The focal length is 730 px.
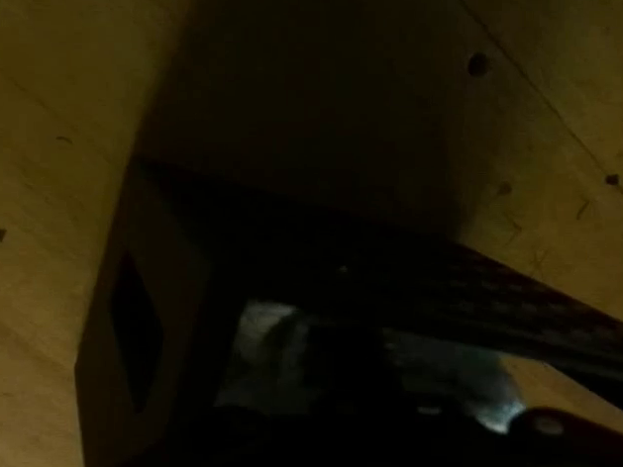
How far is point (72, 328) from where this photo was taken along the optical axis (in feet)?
0.81

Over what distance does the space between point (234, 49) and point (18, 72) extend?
69 millimetres

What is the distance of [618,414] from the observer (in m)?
0.34

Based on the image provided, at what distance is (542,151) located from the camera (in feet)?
0.95

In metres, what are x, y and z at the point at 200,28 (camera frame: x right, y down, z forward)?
(-0.036, -0.066, 0.236)

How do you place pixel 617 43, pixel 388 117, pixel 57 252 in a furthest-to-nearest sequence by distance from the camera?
pixel 617 43, pixel 388 117, pixel 57 252

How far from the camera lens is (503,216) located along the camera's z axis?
0.962ft

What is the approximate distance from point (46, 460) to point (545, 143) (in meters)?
0.22

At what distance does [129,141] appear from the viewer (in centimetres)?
23.7

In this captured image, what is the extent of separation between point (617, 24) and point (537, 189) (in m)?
0.06

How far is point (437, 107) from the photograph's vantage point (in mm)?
271

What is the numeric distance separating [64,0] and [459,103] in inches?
5.54

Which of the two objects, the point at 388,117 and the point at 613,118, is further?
the point at 613,118

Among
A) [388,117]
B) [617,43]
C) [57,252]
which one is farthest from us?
[617,43]

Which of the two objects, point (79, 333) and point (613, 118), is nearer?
point (79, 333)

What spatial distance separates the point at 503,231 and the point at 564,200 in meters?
0.03

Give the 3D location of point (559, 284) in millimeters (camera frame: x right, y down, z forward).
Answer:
(99, 21, 310)

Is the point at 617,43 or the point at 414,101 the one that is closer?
the point at 414,101

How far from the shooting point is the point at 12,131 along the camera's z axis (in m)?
0.22

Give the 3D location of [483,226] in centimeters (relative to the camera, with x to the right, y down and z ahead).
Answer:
(6.5, -0.2, 29.1)

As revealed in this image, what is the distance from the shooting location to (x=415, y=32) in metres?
0.26

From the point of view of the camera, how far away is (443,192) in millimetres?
281
